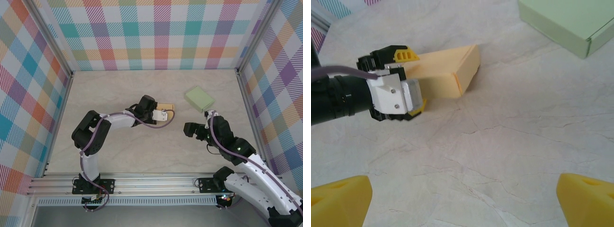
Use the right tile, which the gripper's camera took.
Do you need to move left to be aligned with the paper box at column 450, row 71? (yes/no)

yes

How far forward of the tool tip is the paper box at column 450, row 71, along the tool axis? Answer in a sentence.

Looking down the gripper's axis, the fingertips are behind the paper box at column 450, row 71 by 8.4 inches.

